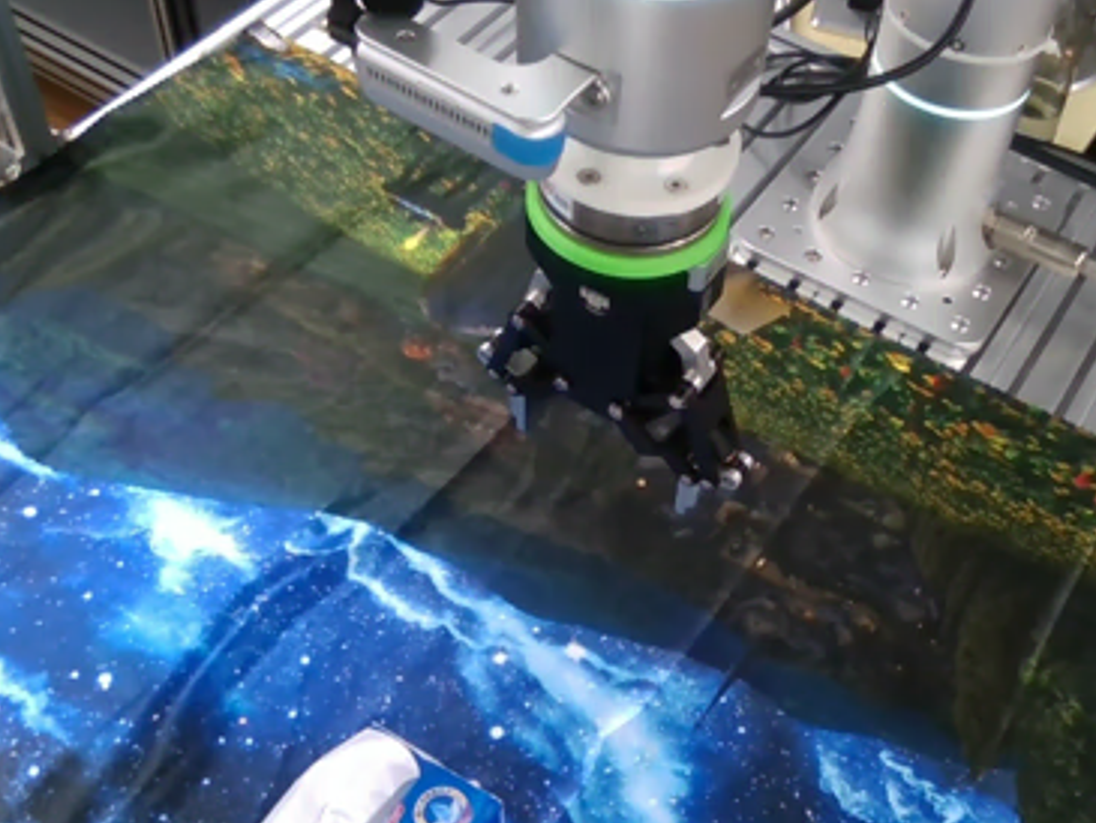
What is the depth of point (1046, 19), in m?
0.970
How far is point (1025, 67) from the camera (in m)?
0.997
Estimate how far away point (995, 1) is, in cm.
94.1
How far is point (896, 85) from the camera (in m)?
1.023
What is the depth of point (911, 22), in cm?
98.2
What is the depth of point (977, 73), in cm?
98.6
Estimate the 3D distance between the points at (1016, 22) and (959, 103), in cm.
7.3
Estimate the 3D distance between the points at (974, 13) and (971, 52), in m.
0.030
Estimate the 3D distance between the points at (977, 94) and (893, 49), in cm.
7.1
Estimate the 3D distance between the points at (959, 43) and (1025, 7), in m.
0.050
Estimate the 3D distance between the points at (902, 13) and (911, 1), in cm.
1.5
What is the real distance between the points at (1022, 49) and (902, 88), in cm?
9.2
